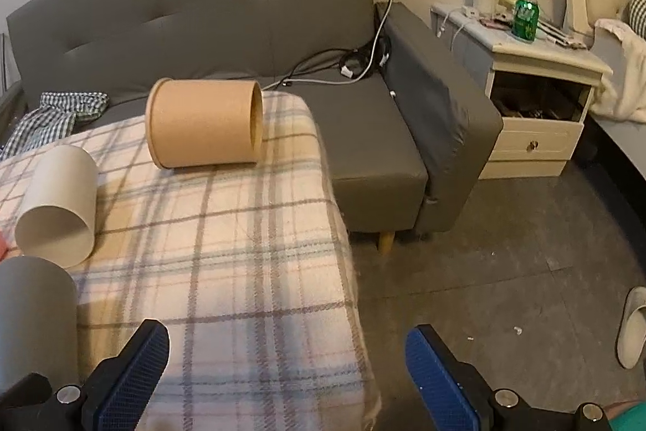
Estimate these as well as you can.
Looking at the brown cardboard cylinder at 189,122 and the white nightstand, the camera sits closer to the brown cardboard cylinder.
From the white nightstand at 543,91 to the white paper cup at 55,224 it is 141.3 centimeters.
